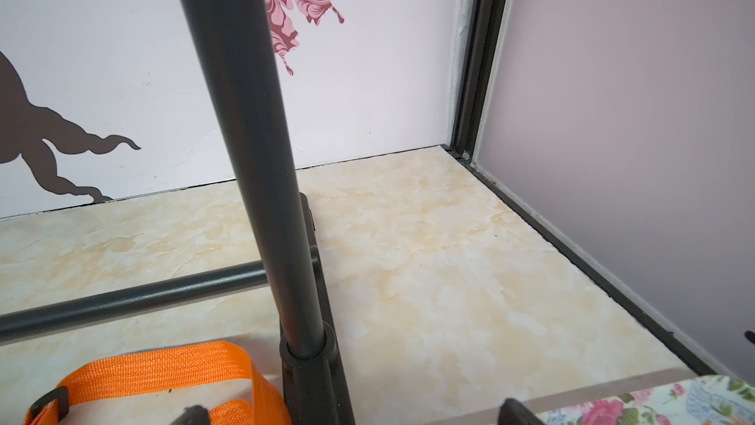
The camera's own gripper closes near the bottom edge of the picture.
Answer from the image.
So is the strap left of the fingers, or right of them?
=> left
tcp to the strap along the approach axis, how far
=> 8.3 cm
